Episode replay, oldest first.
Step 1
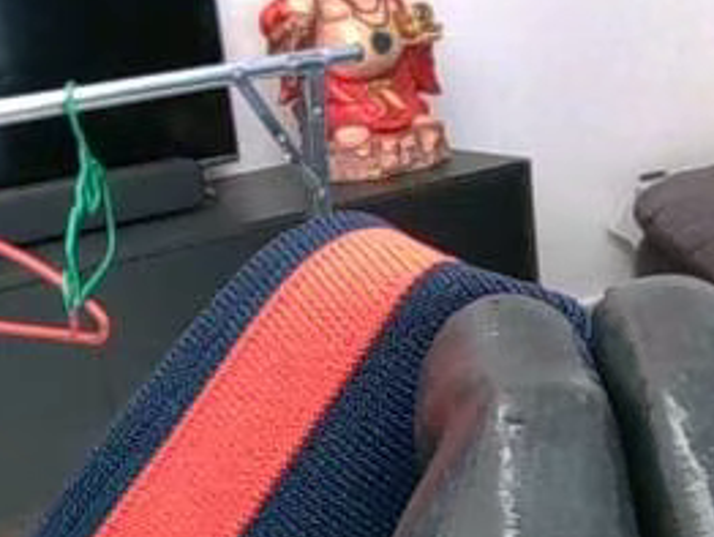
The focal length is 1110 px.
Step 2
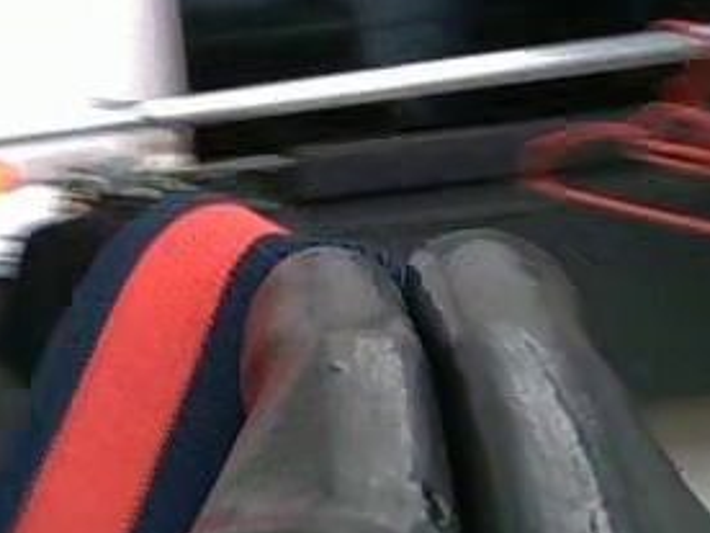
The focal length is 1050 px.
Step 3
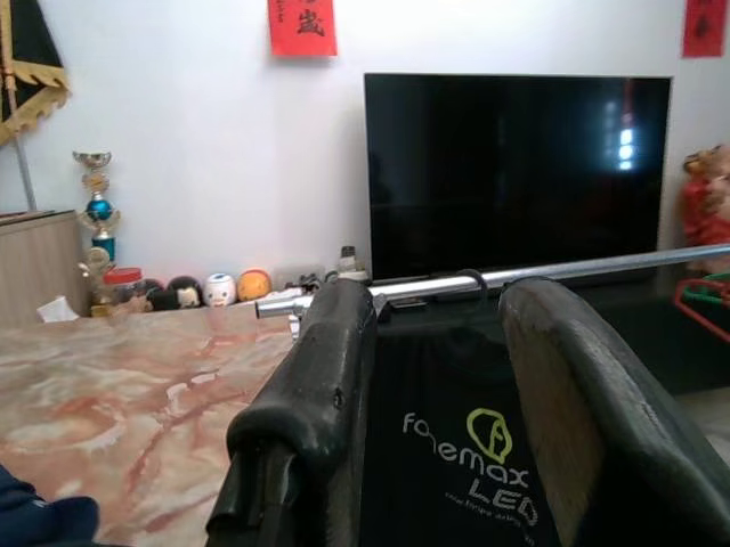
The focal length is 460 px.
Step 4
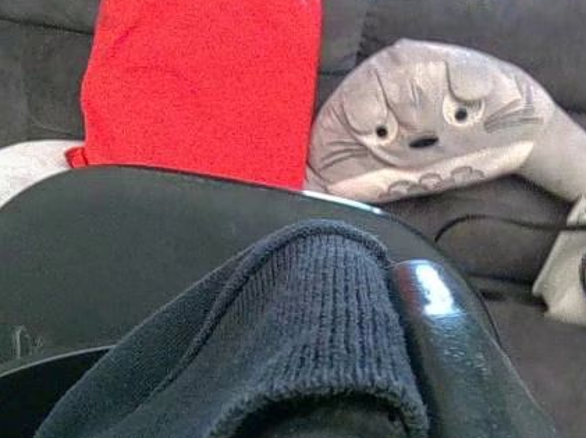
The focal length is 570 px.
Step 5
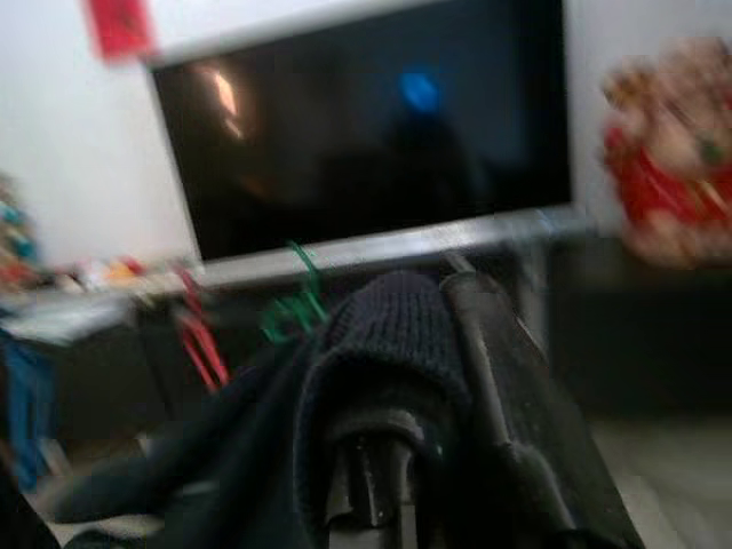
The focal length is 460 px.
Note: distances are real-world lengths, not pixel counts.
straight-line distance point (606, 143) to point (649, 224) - 215 mm
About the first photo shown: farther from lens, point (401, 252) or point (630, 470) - point (401, 252)
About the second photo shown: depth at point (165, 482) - 104 mm
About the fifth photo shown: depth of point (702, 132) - 920 mm
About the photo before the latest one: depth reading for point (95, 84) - 892 mm
